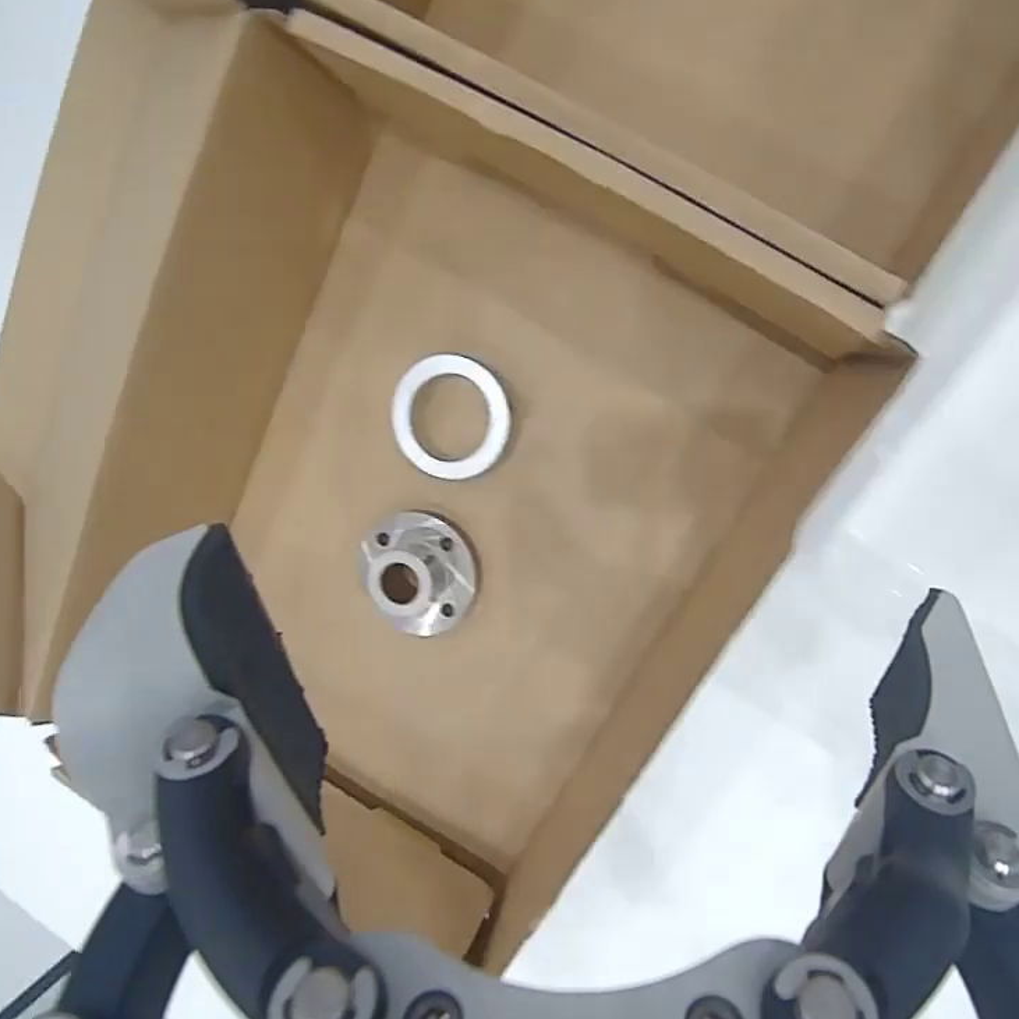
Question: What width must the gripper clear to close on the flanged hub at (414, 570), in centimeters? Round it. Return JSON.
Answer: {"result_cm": 5}

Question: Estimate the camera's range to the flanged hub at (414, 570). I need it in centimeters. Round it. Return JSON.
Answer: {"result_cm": 28}

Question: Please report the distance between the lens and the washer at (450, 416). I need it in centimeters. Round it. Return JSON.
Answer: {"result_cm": 28}

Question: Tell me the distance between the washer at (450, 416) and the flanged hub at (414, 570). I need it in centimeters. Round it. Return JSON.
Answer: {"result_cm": 7}

